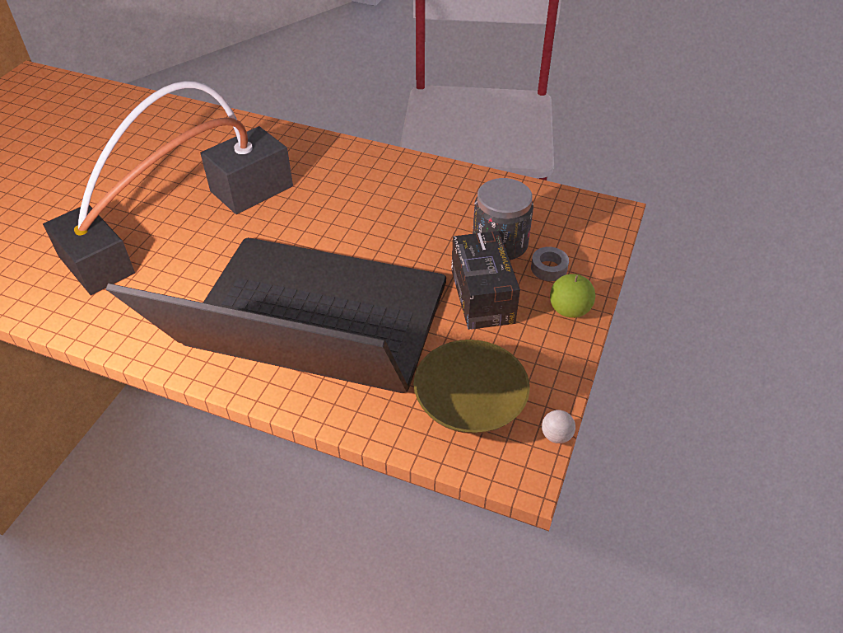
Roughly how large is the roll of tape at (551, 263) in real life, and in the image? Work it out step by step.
True span ≈ 5.1 cm
Endpoints: (532, 261), (567, 266)
Span in the image = √((567 - 532)² + (266 - 261)²) = 35 px
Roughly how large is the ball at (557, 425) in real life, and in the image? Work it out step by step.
True span ≈ 3.8 cm
Endpoints: (547, 414), (570, 438)
Span in the image = √((570 - 547)² + (438 - 414)²) = 33 px
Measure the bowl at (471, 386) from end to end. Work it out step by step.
True span ≈ 14.2 cm
Endpoints: (414, 386), (528, 386)
Span in the image = 528 - 414 = 114 px
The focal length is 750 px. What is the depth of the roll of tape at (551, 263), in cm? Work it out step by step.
Distance from the camera = focal length · true span / span in the image = 750 · 5.1 / 35 = 109.3 cm
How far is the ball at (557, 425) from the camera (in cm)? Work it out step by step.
Distance from the camera = focal length · true span / span in the image = 750 · 3.8 / 33 = 86.4 cm
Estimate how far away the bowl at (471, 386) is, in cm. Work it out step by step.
Distance from the camera = focal length · true span / span in the image = 750 · 14.2 / 114 = 93.4 cm
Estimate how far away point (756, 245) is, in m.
2.559
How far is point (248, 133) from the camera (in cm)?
121.9
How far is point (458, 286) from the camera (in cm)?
107.8
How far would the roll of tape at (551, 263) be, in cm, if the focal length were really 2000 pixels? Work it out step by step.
Distance from the camera = focal length · true span / span in the image = 2000 · 5.1 / 35 = 291.4 cm
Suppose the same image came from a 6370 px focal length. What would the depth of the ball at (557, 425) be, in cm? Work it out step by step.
Distance from the camera = focal length · true span / span in the image = 6370 · 3.8 / 33 = 733.5 cm
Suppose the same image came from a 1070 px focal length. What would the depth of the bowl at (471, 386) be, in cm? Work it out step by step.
Distance from the camera = focal length · true span / span in the image = 1070 · 14.2 / 114 = 133.3 cm
